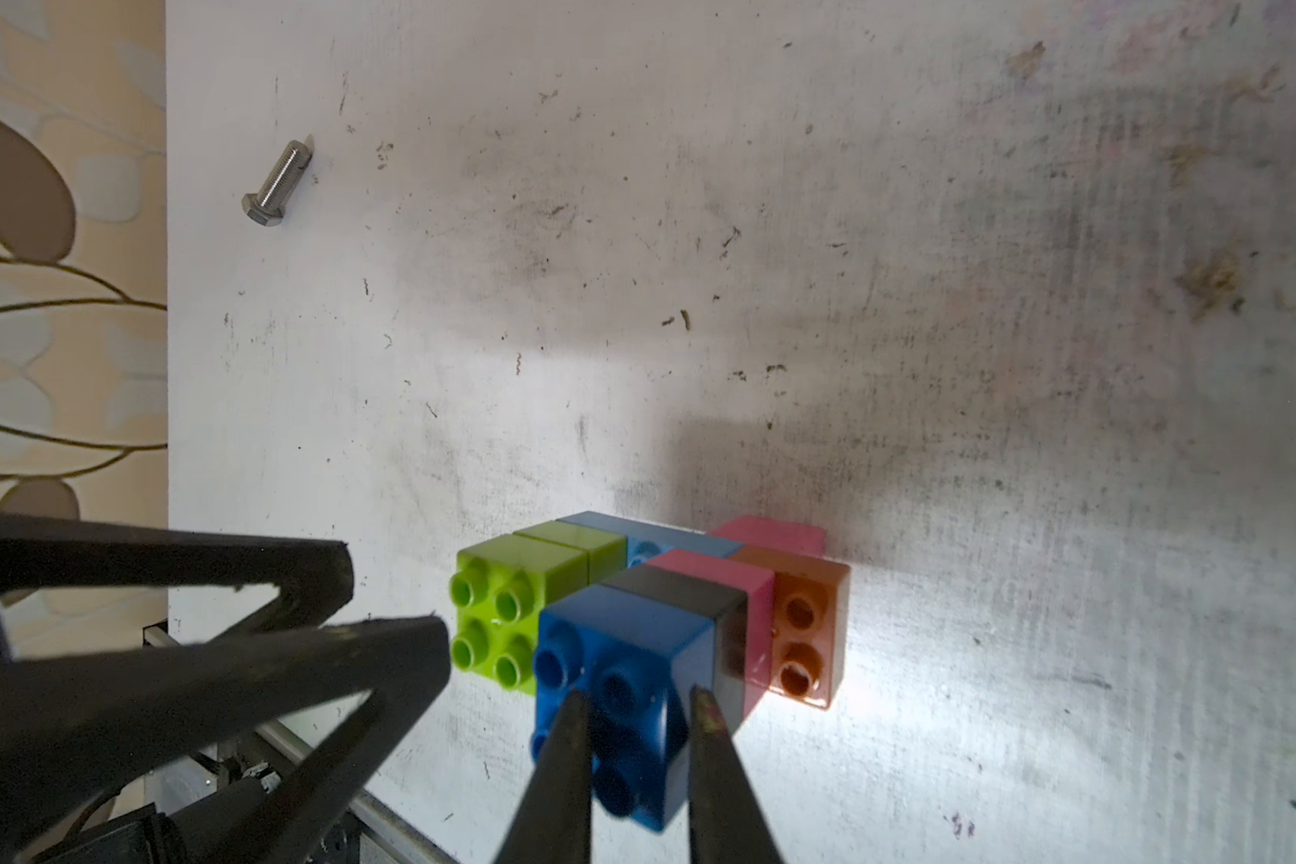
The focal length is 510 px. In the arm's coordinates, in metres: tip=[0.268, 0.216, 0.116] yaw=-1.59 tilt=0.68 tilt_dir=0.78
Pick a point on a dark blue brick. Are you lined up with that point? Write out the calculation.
Dark blue brick: at (643, 627)
Spot straight below the gripper: (645, 725)
Gap right in the picture ≈ -0.003 m
Gap up in the picture ≈ 0.015 m
Picture right, in the arm's axes = (cos(yaw), sin(yaw)) = (cos(-1.59), sin(-1.59)) = (-0.019, -1.000)
Picture up, in the arm's axes = (-sin(yaw), cos(yaw)) = (1.000, -0.019)
Move = gap right × picture right + gap up × picture up = -0.003 × (-0.019, -1.000) + 0.015 × (1.000, -0.019) = (0.015, 0.003) m
Target = tip + move = (0.268, 0.216) + (0.015, 0.003) = (0.283, 0.219) m
Length of the move = √(0.015² + 0.003²) = 0.015 m
Lined up (within 0.02 m)? 0.015 < 0.02, so yes
